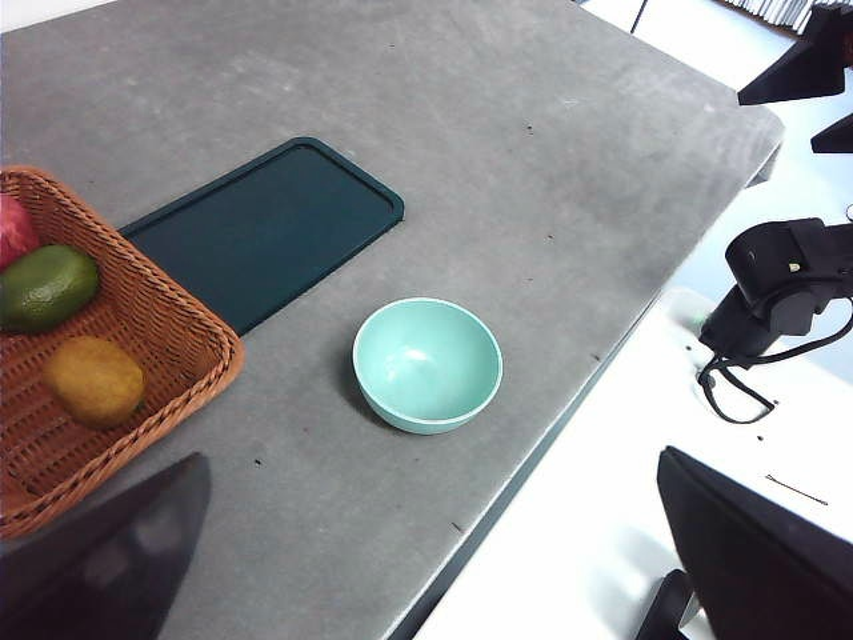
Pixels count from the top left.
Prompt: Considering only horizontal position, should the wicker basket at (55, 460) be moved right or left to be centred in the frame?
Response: Right

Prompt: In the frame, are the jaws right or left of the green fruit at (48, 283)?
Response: Right

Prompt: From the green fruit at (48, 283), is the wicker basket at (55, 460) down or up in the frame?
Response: Down

